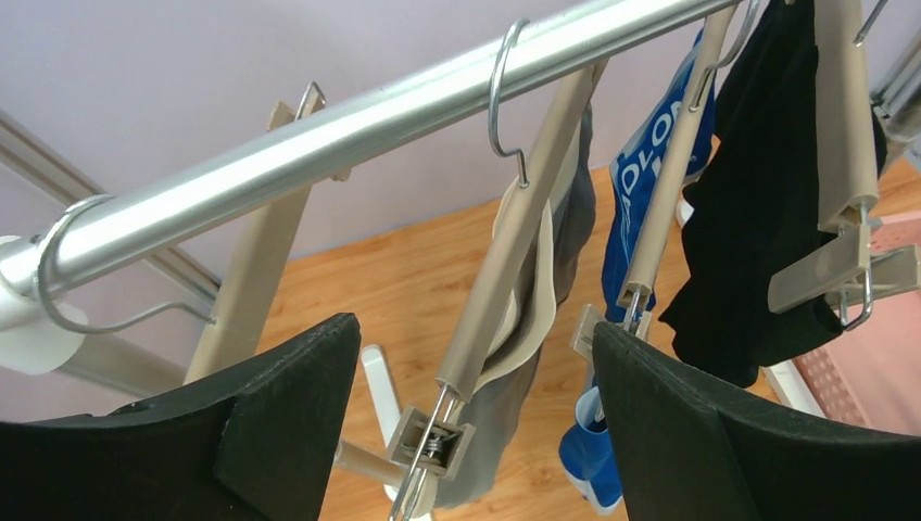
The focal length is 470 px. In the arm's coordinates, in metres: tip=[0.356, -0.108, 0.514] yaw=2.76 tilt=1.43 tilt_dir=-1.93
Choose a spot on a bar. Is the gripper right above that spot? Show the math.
Bar: at (158, 216)
Where the gripper would land: (485, 375)
Error right in the image ≈ -0.090 m
Error up in the image ≈ 0.022 m
Image right, in the arm's axes = (cos(yaw), sin(yaw)) = (cos(2.76), sin(2.76)) = (-0.928, 0.372)
Image up, in the arm's axes = (-sin(yaw), cos(yaw)) = (-0.372, -0.928)
Move = error right × image right + error up × image up = -0.090 × (-0.928, 0.372) + 0.022 × (-0.372, -0.928) = (0.075, -0.054) m
Goal = tip + move = (0.356, -0.108) + (0.075, -0.054) = (0.431, -0.162) m
Distance to move = √(0.075² + (-0.054)²) = 0.092 m
Lined up (within 0.02 m)? 0.092 ≥ 0.02, so no
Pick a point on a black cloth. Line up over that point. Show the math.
Black cloth: at (749, 232)
Where the gripper would land: (485, 375)
Error right in the image ≈ 0.156 m
Error up in the image ≈ 0.110 m
Image right, in the arm's axes = (cos(yaw), sin(yaw)) = (cos(2.76), sin(2.76)) = (-0.928, 0.372)
Image up, in the arm's axes = (-sin(yaw), cos(yaw)) = (-0.372, -0.928)
Move = error right × image right + error up × image up = 0.156 × (-0.928, 0.372) + 0.110 × (-0.372, -0.928) = (-0.186, -0.044) m
Goal = tip + move = (0.356, -0.108) + (-0.186, -0.044) = (0.170, -0.152) m
Distance to move = √((-0.186)² + (-0.044)²) = 0.191 m
Lined up already (within 0.02 m)? 0.191 ≥ 0.02, so no
